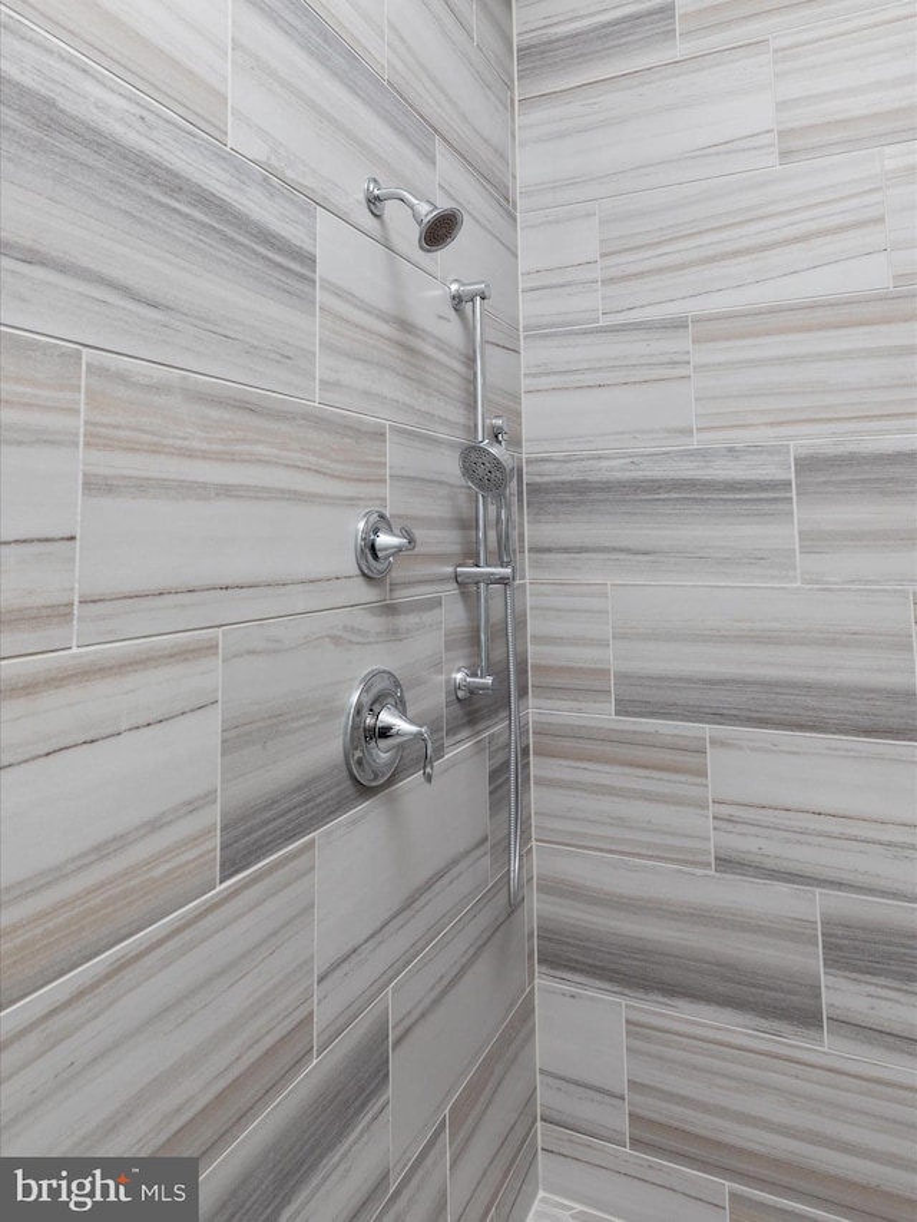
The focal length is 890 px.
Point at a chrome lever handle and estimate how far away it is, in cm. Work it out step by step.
Position in the image: (399, 732)
Edges: (371, 714), (431, 759)
Apparent size = √((431 - 371)² + (759 - 714)²) = 75 px
Actual size ≈ 11.6 cm
Depth = focal length · actual size / apparent size = 890 · 11.6 / 75 = 137.7 cm
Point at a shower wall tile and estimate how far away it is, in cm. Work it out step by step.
Position in the image: (396, 890)
Edges: (318, 1050), (473, 747)
Apparent size = √((473 - 318)² + (1050 - 747)²) = 340 px
Actual size ≈ 54.4 cm
Depth = focal length · actual size / apparent size = 890 · 54.4 / 340 = 142.4 cm
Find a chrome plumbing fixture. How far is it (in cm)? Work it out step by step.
Position in the image: (380, 729)
Edges: (376, 669), (384, 781)
Apparent size = √((384 - 376)² + (781 - 669)²) = 112 px
Actual size ≈ 17.1 cm
Depth = focal length · actual size / apparent size = 890 · 17.1 / 112 = 135.9 cm
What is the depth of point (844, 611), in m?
1.749
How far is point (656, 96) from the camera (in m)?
1.920
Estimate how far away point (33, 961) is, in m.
0.867
